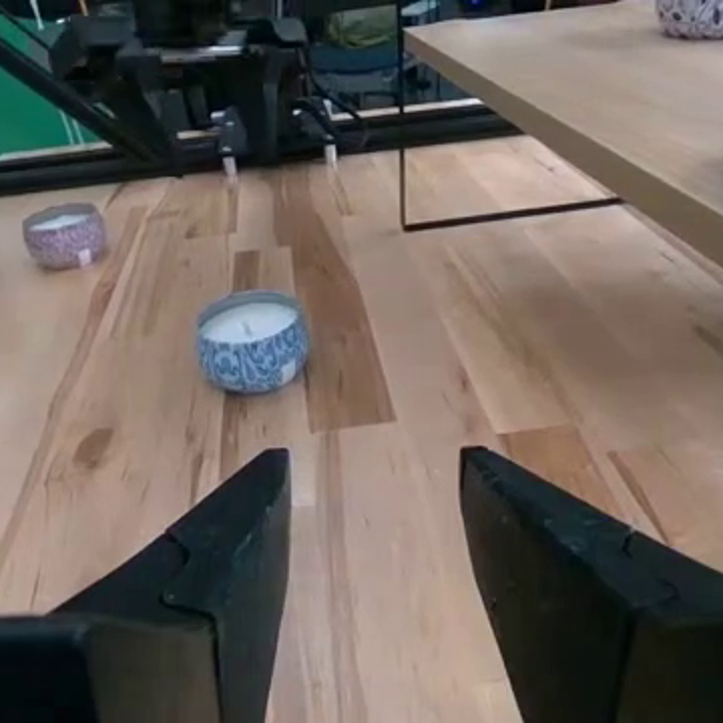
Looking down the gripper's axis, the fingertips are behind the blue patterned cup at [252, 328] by 25cm.
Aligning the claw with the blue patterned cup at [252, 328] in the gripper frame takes 5cm to the left and 5cm down.
